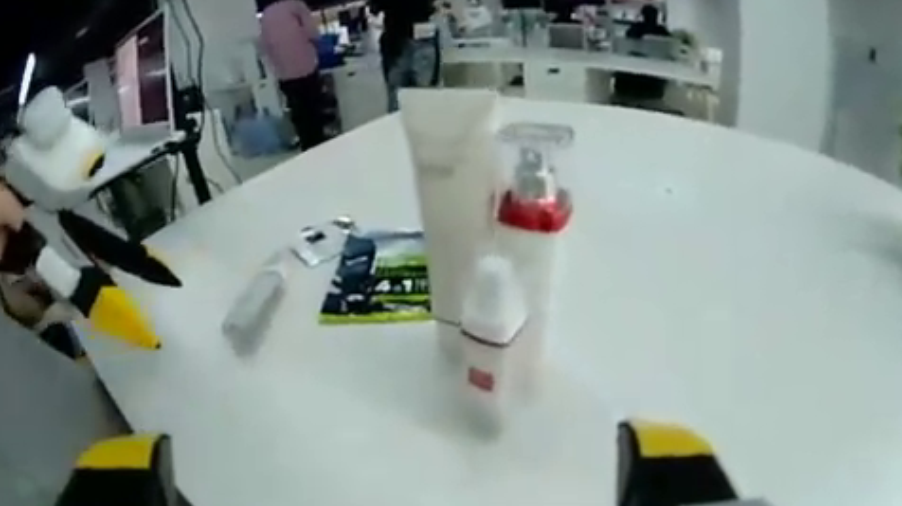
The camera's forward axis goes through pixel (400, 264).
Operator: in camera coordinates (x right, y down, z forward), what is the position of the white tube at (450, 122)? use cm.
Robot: (2.9, -7.2, 20.2)
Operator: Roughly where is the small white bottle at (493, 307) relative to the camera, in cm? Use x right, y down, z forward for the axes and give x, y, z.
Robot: (4.6, 2.3, 17.9)
